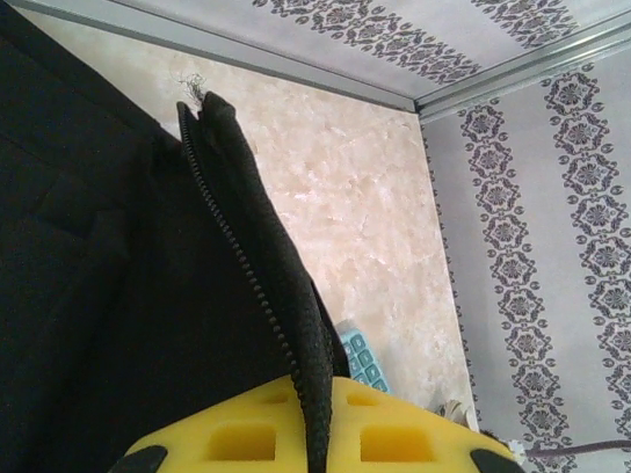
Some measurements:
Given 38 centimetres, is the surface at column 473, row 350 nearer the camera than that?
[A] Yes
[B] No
[B]
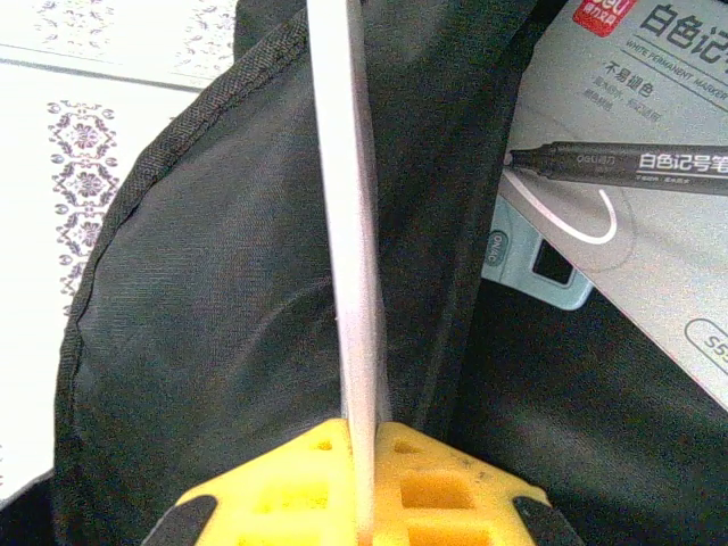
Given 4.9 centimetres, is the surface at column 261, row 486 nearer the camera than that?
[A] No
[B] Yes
[A]
